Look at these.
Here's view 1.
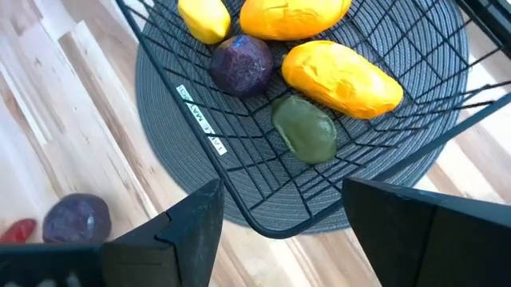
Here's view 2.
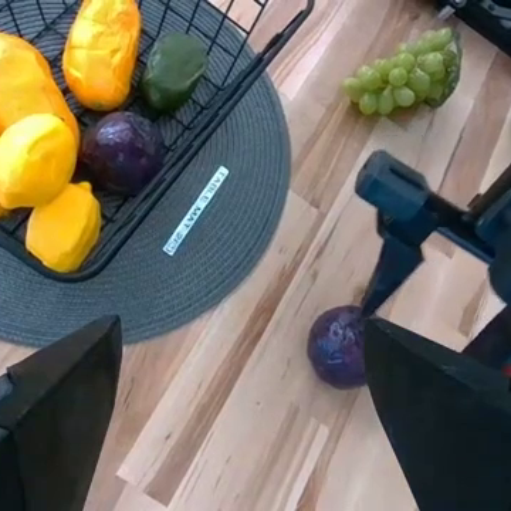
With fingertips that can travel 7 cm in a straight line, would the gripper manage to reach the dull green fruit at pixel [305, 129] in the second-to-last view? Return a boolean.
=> False
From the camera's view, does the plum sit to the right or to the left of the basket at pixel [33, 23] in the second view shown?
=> Right
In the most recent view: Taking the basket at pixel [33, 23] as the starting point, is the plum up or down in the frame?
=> Down
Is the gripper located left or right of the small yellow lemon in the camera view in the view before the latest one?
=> Right
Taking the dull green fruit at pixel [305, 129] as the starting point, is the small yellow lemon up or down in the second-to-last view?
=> Up
